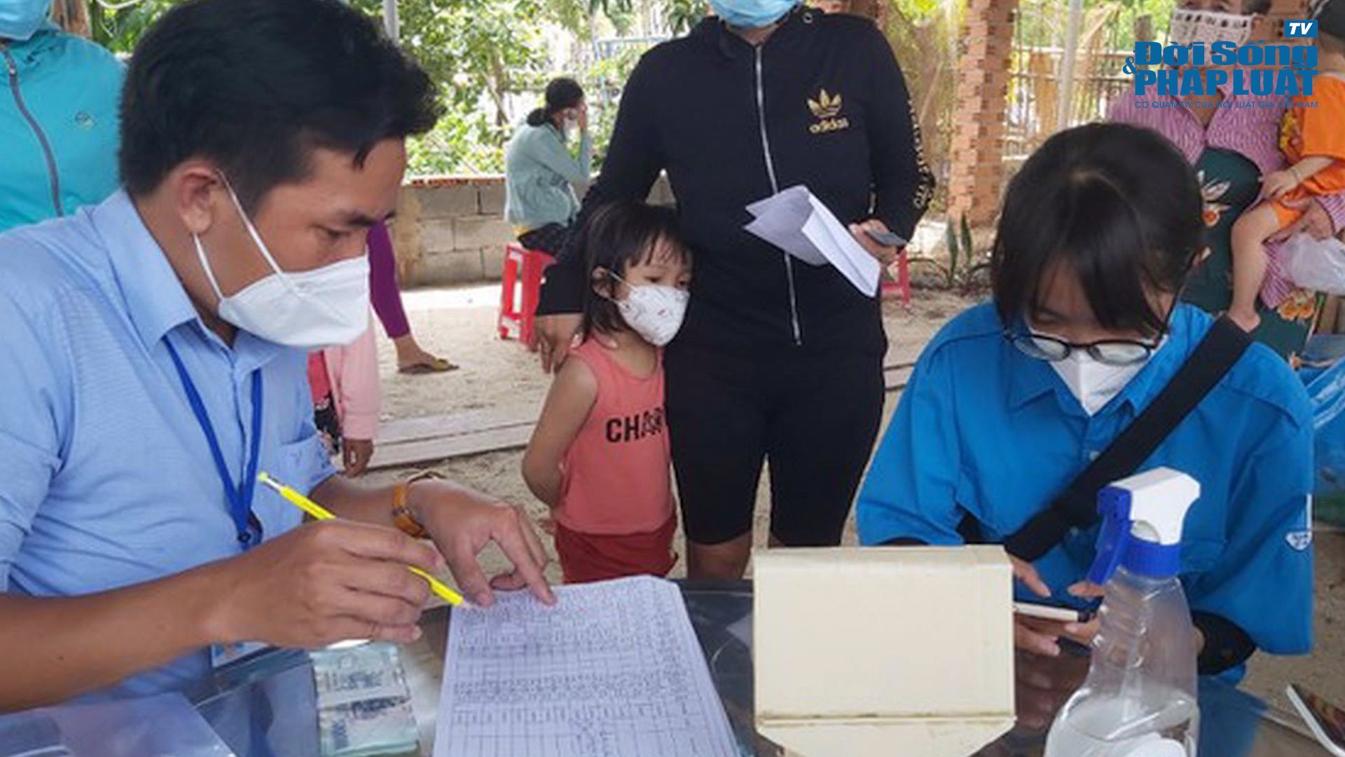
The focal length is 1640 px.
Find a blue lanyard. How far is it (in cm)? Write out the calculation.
Location: (253, 455)
Edges: (164, 340), (256, 542)
Size in pixels = sqrt((256 - 164)^2 + (542 - 340)^2) = 222 px
Real size: about 16.3 cm
Distance from the camera = focal length * real size / size in pixels = 1640 * 16.3 / 222 = 120.4 cm
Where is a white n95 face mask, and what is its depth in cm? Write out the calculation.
Location: (296, 299)
Edges: (206, 275), (368, 317)
Size in pixels = sqrt((368 - 206)^2 + (317 - 275)^2) = 167 px
Real size: about 12.3 cm
Distance from the camera = focal length * real size / size in pixels = 1640 * 12.3 / 167 = 120.8 cm
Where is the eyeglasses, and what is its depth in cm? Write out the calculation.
Location: (1091, 348)
Edges: (1005, 337), (1153, 353)
Size in pixels = sqrt((1153 - 1005)^2 + (353 - 337)^2) = 149 px
Real size: about 11.1 cm
Distance from the camera = focal length * real size / size in pixels = 1640 * 11.1 / 149 = 122.2 cm
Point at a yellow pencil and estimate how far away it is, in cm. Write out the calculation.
Location: (327, 515)
Edges: (257, 474), (461, 601)
Size in pixels = sqrt((461 - 257)^2 + (601 - 474)^2) = 240 px
Real size: about 16.3 cm
Distance from the camera = focal length * real size / size in pixels = 1640 * 16.3 / 240 = 111.4 cm
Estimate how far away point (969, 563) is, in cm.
87.3
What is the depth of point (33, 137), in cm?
179.0
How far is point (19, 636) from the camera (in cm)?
102.3
